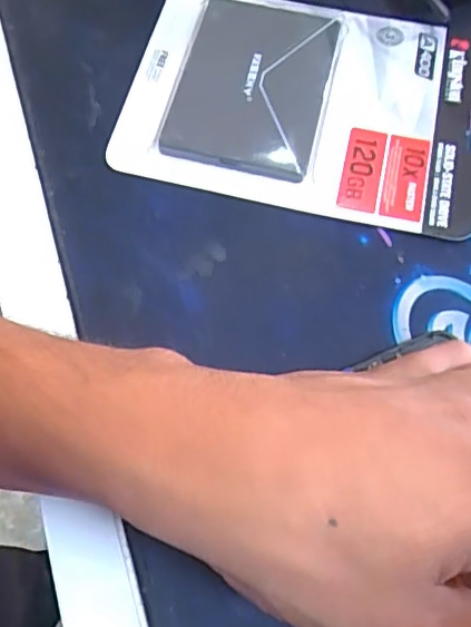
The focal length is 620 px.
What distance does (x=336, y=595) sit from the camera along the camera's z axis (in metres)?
0.170

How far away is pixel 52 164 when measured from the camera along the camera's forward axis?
28.0 cm

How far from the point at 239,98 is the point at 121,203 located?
0.252 feet

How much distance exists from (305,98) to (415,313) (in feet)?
0.373

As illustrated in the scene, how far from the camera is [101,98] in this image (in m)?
0.300

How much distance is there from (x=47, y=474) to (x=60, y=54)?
0.724 feet

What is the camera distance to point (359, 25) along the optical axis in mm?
319

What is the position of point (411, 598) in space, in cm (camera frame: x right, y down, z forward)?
(4.6, 7.5, 17.2)

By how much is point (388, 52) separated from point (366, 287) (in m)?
0.134

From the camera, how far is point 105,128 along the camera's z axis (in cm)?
29.1

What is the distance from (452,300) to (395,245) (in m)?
0.033

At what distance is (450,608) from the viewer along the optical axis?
181mm

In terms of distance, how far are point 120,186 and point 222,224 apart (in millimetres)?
51

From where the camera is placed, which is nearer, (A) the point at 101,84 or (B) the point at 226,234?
(B) the point at 226,234

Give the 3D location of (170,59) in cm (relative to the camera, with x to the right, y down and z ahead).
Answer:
(-3.3, -12.9, 30.8)

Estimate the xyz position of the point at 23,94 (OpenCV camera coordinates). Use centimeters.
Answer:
(-10.6, -11.0, 30.0)

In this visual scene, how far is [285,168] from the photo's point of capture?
0.282 m

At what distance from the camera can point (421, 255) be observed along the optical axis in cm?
27.3

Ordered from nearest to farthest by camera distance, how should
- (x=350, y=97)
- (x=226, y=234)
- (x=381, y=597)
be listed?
(x=381, y=597), (x=226, y=234), (x=350, y=97)

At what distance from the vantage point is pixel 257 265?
267mm

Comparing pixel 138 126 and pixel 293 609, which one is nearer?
pixel 293 609

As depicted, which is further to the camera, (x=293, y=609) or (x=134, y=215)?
(x=134, y=215)

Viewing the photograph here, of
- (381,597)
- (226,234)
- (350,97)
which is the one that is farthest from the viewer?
(350,97)
